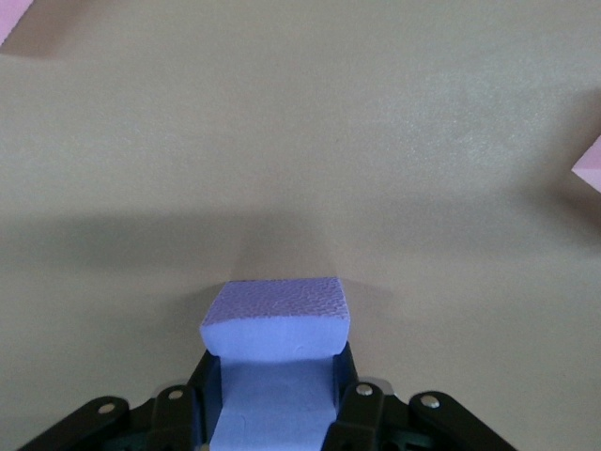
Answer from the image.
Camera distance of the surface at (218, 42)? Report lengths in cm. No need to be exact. approximately 18 cm
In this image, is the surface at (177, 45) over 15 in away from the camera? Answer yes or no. no
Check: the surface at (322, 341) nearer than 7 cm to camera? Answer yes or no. no
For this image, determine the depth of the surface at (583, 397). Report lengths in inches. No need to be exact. approximately 8 in
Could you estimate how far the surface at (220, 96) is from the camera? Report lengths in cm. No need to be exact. approximately 19 cm
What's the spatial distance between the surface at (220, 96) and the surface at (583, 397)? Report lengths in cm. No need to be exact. approximately 26 cm
